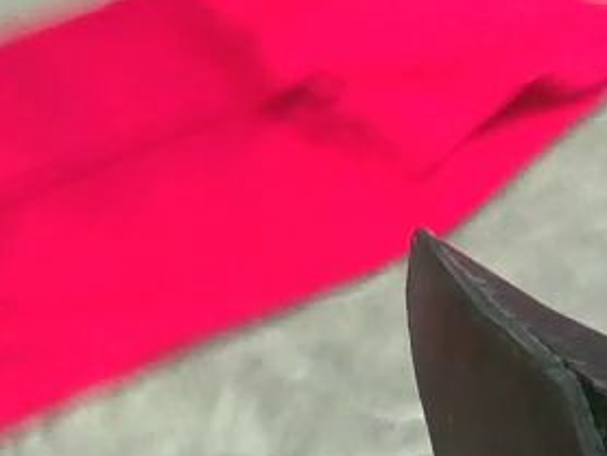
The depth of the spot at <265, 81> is 540 mm.
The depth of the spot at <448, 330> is 126 mm.
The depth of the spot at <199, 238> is 513 mm.
